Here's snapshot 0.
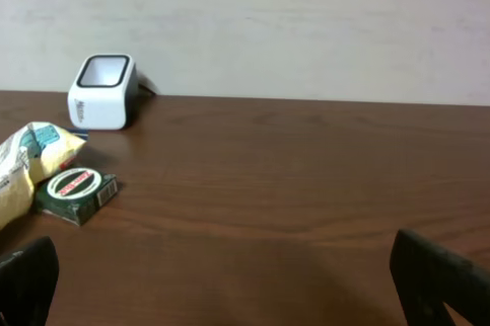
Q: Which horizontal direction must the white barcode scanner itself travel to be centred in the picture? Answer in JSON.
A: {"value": "right"}
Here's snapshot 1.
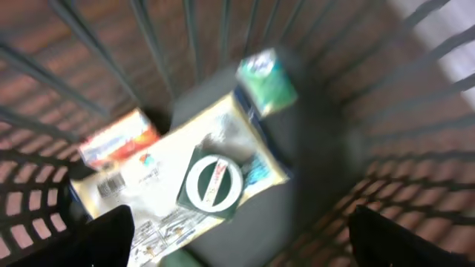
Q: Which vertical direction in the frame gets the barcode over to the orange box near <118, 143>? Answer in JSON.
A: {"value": "up"}
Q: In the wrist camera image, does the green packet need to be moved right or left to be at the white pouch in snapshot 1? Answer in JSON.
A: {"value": "left"}
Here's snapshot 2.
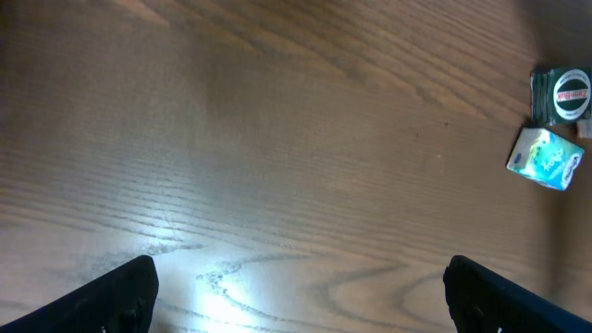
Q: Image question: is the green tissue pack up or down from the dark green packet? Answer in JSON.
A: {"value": "down"}
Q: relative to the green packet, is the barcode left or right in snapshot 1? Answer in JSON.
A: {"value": "left"}
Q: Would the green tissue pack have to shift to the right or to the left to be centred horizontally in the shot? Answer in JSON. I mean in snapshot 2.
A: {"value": "left"}
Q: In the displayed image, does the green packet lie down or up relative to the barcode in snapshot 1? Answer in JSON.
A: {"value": "up"}
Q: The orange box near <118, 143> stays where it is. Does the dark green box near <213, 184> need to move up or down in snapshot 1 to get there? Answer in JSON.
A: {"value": "up"}
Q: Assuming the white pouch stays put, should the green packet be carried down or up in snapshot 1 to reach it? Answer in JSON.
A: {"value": "down"}
